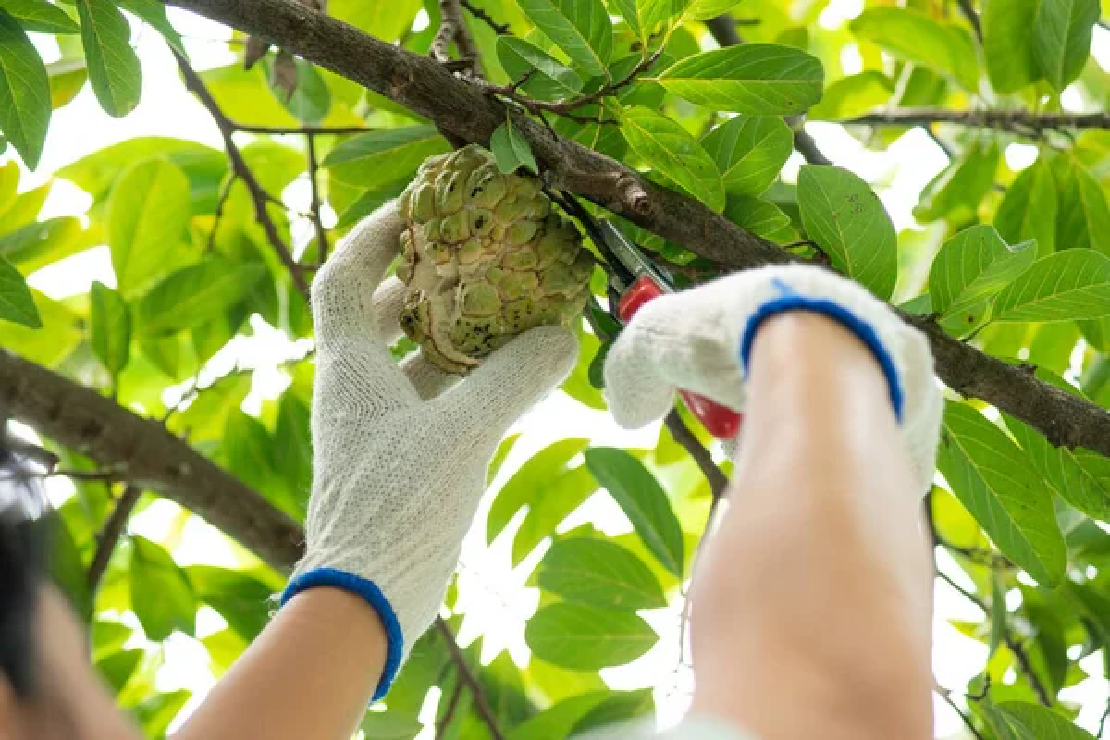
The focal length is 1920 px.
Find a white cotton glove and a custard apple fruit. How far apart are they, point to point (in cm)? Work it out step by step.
White cotton glove: at (400, 443), depth: about 85.9 cm
Custard apple fruit: at (483, 259), depth: about 85.7 cm
Offset across the image: about 9.0 cm
Depth offset = 85.9 - 85.7 = 0.2 cm
Distance = sqrt(offset across the image^2 + depth offset^2) = sqrt(9.0^2 + 0.2^2) = 9.0 cm
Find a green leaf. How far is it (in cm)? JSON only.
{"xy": [1001, 493], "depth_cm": 95.3}
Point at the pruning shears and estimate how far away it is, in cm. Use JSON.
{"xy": [637, 295], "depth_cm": 81.1}
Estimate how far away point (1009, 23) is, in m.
1.079
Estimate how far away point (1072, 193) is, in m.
1.131
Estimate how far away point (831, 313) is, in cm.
65.9
